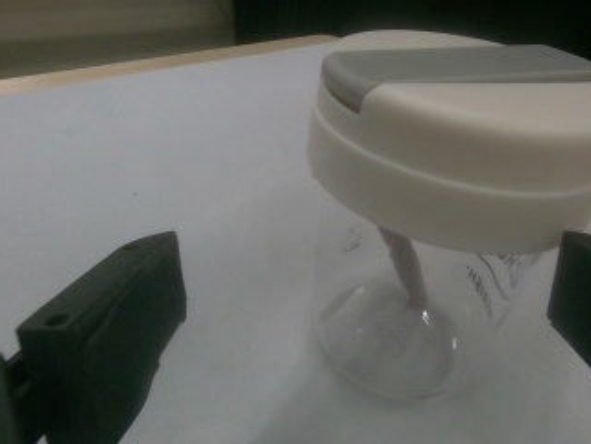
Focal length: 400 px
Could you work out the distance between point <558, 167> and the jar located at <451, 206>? 2.2 centimetres.
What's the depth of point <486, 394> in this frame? 15.5 centimetres.
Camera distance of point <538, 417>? 14.8 centimetres.
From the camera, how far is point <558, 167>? 7.7 centimetres.
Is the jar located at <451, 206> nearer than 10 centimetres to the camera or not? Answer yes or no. Yes.
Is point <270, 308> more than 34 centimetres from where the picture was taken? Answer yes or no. No.
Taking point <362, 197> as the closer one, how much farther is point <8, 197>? 14.4 centimetres.
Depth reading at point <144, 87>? 38.7 centimetres.
